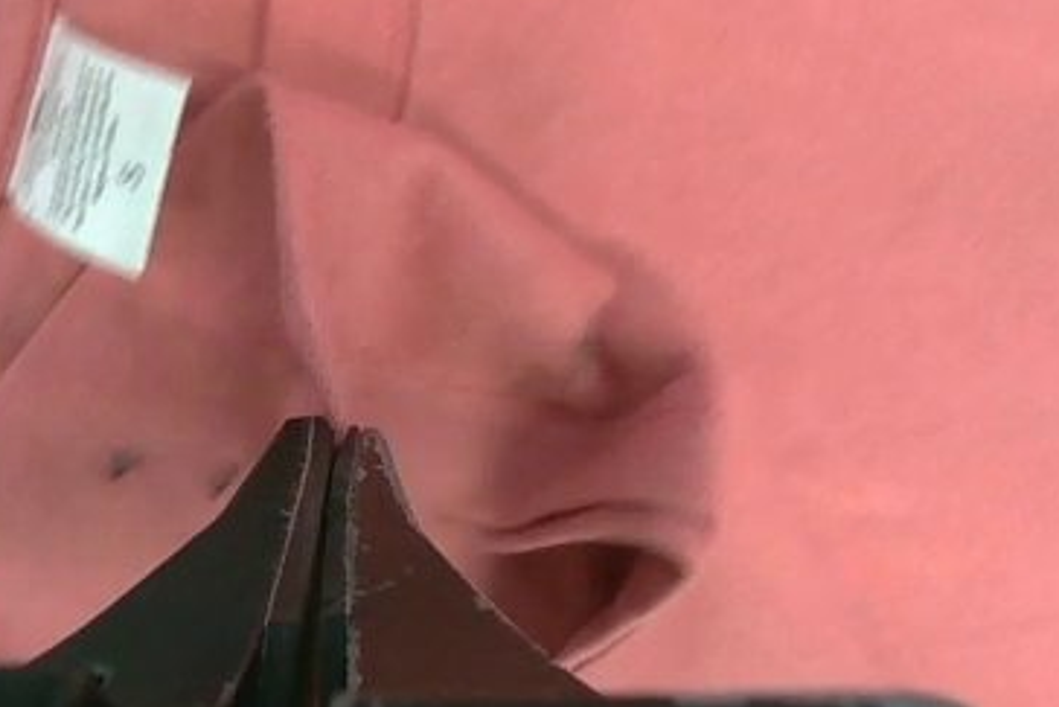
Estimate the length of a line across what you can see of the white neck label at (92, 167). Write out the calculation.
Actual size ≈ 2.6 cm
Endpoints: (69, 252), (124, 55)
Apparent size = √((124 − 69)² + (252 − 55)²) = 205 px
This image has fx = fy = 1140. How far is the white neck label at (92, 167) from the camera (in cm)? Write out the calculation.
Distance = focal length × actual size / apparent size = 1140 × 2.6 / 205 = 14.5 cm
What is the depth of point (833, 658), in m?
0.21
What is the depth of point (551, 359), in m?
0.18
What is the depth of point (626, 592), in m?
0.18
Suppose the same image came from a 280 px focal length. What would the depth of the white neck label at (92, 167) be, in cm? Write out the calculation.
Distance = focal length × actual size / apparent size = 280 × 2.6 / 205 = 3.6 cm
